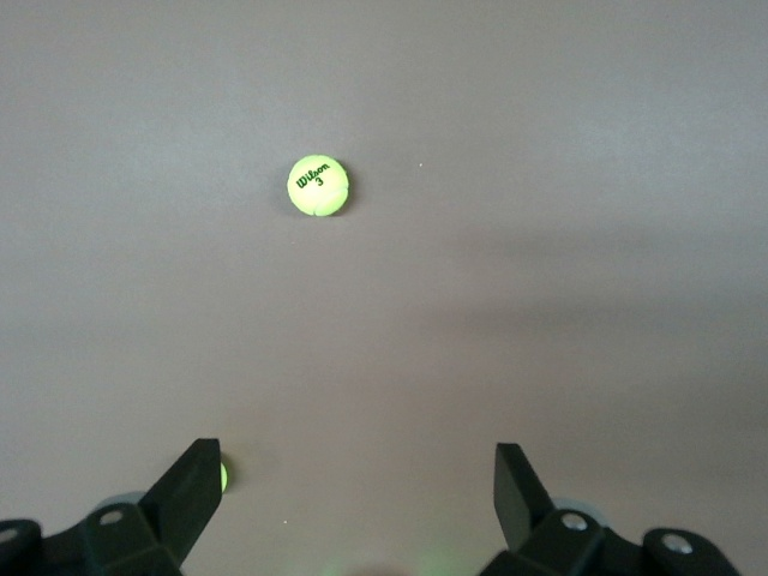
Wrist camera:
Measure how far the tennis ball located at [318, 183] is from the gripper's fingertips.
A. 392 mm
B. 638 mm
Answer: A
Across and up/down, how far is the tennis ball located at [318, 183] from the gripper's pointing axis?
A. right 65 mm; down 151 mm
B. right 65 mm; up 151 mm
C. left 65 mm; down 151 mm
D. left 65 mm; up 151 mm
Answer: D
